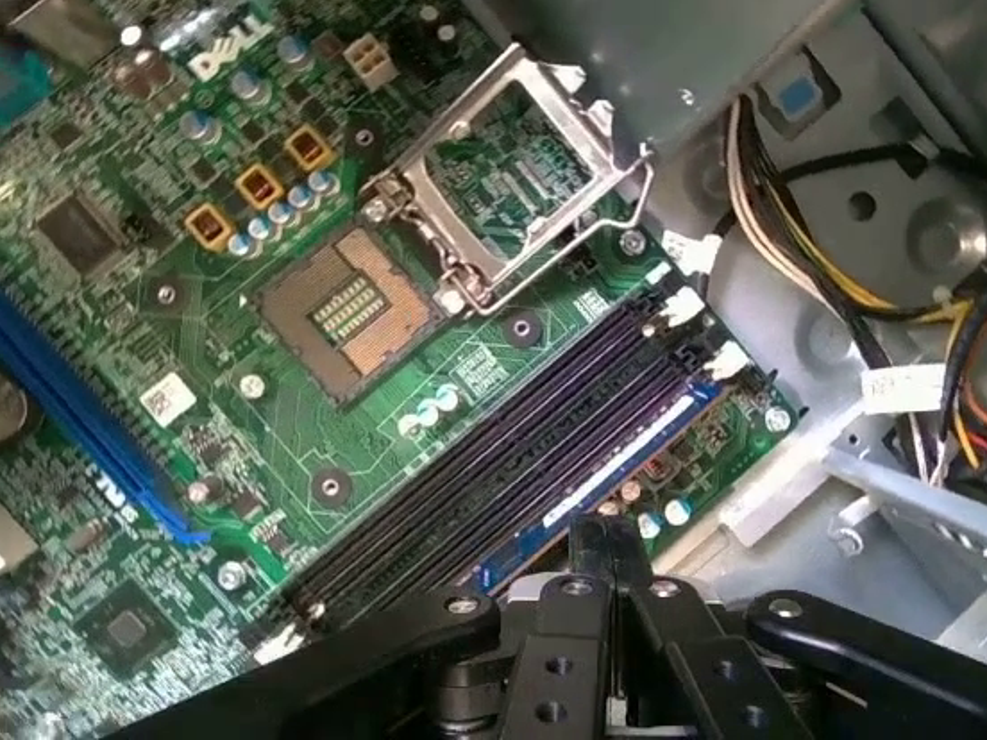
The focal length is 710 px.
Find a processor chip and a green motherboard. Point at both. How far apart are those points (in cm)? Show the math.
Processor chip: pixel (345, 310), depth ≈ 21.2 cm
Green motherboard: pixel (143, 235), depth ≈ 20.2 cm
Difference in the image plane ≈ 5.9 cm
Depth difference = 21.2 - 20.2 = 1.0 cm
Distance = √(difference in the image plane² + depth difference²) = √(5.9² + 1.0²) = 6.0 cm
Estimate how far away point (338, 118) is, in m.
0.212
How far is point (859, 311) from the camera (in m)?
0.225
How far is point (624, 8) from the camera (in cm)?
14.9
